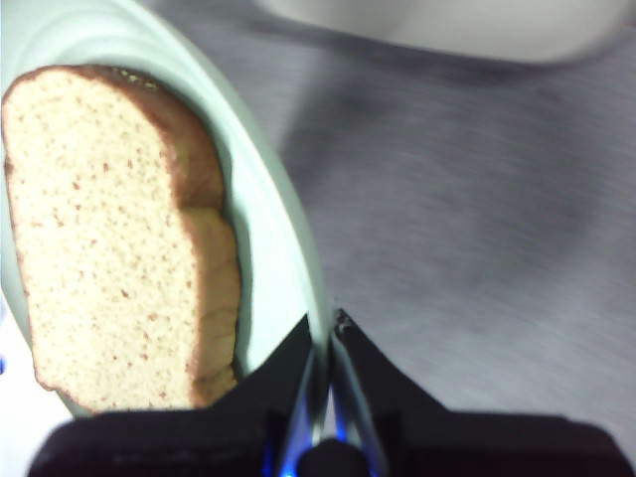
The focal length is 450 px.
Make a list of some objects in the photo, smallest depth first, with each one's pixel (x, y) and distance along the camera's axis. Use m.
1. bread slice: [127, 258]; 0.152 m
2. white container: [529, 31]; 0.215 m

